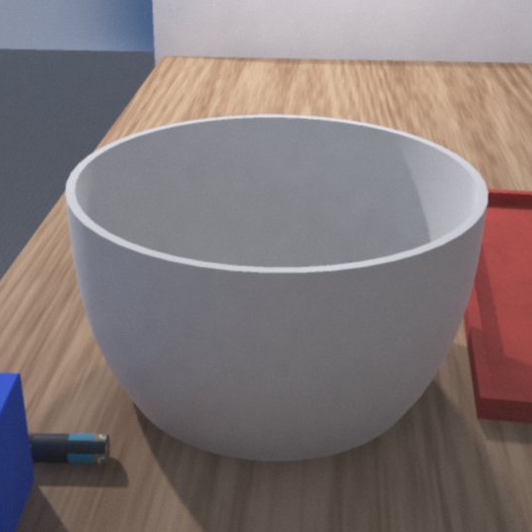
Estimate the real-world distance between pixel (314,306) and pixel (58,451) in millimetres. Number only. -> 152
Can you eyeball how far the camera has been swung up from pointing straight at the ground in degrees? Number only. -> 63
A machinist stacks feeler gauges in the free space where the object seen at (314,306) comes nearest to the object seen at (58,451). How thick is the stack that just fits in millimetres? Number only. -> 22
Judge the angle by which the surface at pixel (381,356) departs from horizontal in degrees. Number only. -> 85
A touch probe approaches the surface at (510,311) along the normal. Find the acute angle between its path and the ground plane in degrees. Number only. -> 90
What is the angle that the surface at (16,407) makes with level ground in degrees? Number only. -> 90
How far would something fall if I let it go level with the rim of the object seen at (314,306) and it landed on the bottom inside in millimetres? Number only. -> 115
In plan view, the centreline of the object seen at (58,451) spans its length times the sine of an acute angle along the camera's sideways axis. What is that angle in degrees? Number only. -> 89
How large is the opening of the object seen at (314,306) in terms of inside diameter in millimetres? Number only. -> 204
